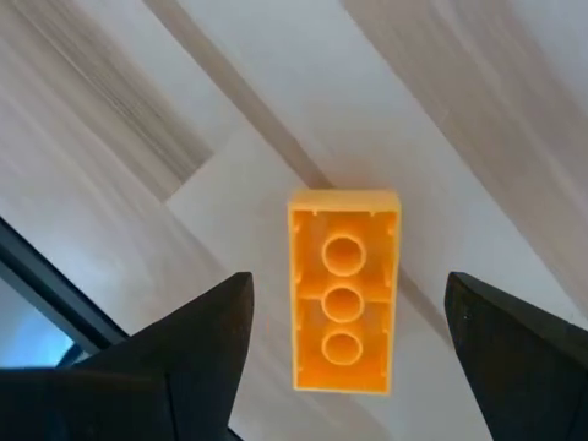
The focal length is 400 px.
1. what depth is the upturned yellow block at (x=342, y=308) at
~11.5 cm
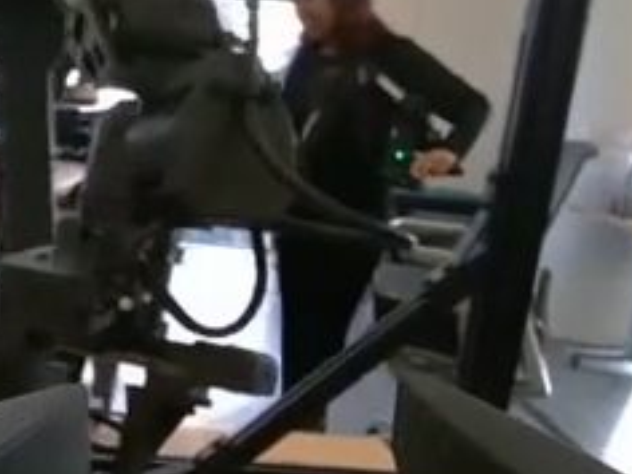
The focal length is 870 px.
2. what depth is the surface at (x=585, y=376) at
~424.0 cm
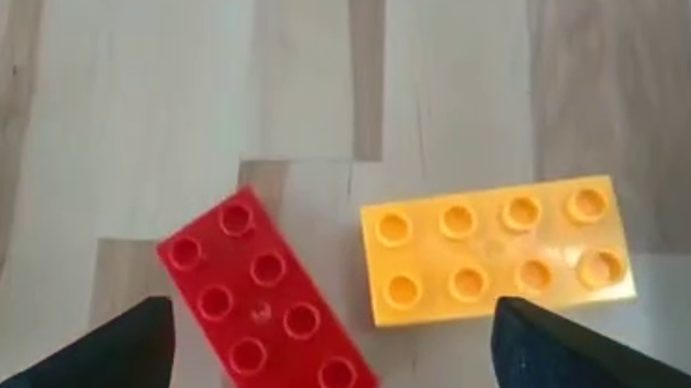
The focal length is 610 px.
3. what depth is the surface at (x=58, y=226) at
~17.8 cm
